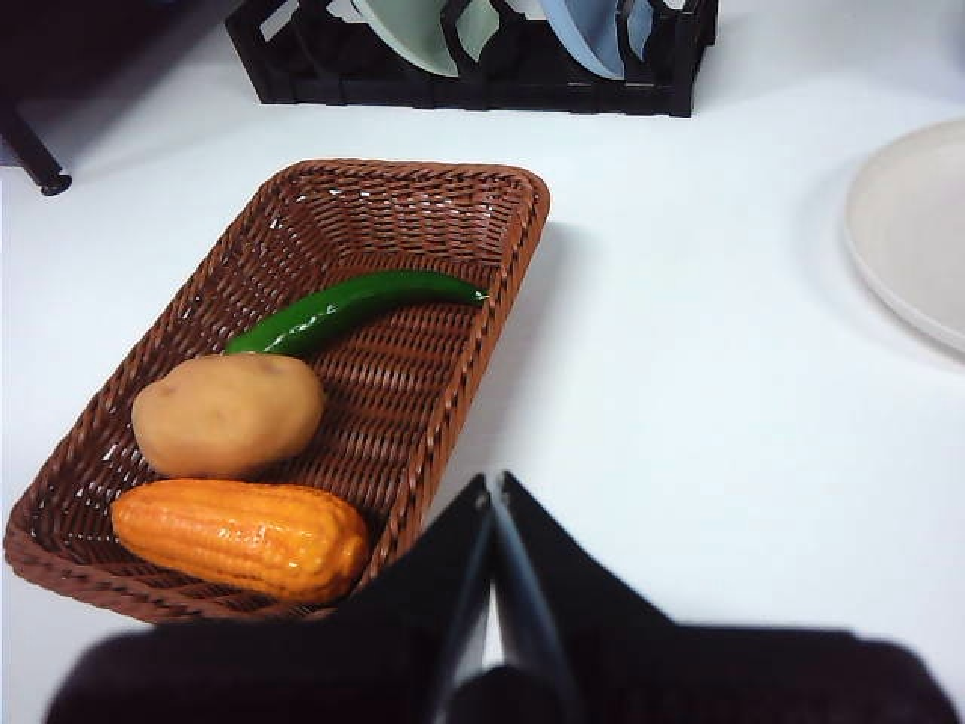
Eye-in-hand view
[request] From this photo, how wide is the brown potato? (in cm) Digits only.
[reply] 6.1
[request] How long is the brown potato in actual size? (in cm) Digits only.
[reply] 9.2
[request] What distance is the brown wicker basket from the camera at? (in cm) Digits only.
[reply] 39.2
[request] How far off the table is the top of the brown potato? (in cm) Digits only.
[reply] 7.3
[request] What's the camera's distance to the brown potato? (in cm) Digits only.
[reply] 32.7
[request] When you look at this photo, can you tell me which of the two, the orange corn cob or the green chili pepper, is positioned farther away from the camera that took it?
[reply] green chili pepper
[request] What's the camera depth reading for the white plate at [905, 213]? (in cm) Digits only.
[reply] 40.9
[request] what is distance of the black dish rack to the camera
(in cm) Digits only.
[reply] 63.4
